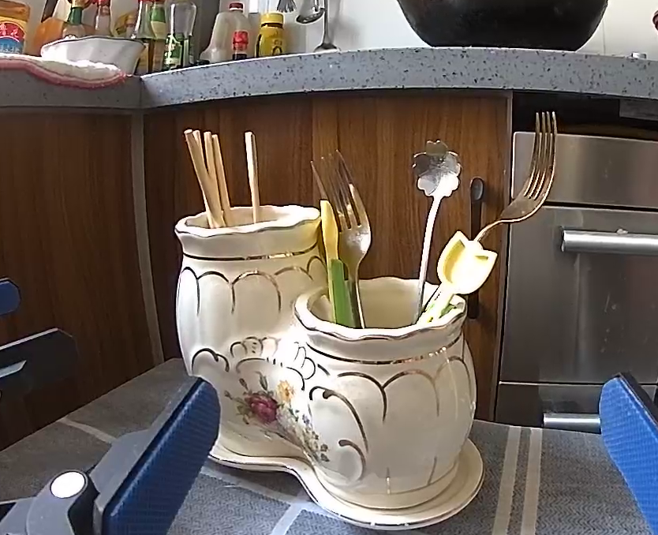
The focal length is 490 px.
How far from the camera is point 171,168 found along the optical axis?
1.992ft

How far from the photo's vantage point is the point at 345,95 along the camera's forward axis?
1.661 ft

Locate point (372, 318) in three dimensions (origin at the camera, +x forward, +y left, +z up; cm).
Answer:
(25.3, -2.3, -2.7)

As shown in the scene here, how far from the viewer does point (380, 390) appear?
0.197 metres

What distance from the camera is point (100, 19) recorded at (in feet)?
2.716

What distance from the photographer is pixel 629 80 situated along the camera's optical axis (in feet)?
1.266

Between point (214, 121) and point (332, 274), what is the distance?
39.4 centimetres

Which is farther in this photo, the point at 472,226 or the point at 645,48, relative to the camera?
the point at 645,48

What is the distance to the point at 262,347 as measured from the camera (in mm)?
236

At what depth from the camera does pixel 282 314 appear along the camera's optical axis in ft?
0.782

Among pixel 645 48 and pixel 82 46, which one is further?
pixel 645 48

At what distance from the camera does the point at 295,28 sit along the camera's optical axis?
41.25 inches

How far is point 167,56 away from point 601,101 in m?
0.764

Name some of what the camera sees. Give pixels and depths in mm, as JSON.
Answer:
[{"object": "two-pot holder", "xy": [333, 364], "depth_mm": 205}]

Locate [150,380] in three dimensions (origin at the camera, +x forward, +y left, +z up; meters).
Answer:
(0.400, 0.159, -0.099)

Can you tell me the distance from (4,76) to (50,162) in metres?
0.126

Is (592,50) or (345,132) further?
(592,50)

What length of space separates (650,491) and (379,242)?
47.6cm
